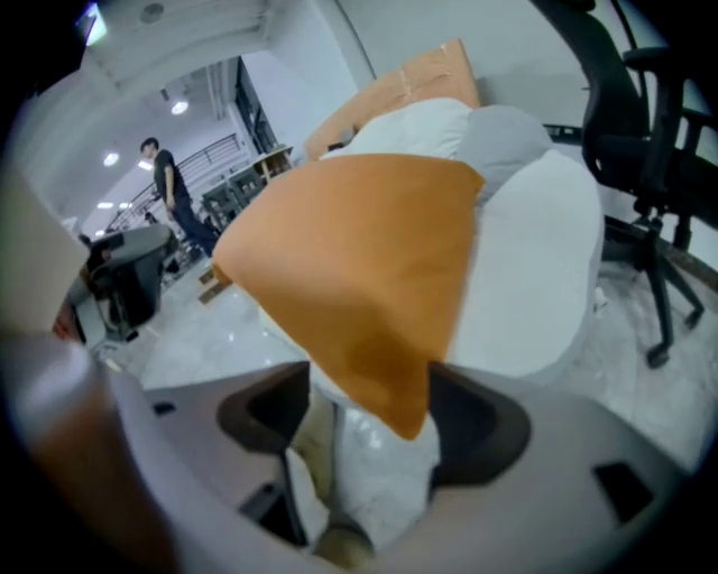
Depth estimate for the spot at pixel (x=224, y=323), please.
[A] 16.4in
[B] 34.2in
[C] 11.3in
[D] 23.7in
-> B
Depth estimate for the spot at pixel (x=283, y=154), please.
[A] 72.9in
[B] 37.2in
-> A
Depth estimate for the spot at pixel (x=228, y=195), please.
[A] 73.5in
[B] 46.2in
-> A
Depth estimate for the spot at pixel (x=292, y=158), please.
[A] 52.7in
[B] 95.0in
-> B
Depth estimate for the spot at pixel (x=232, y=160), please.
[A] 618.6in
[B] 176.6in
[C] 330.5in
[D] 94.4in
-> B
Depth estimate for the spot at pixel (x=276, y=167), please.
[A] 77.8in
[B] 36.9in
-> A
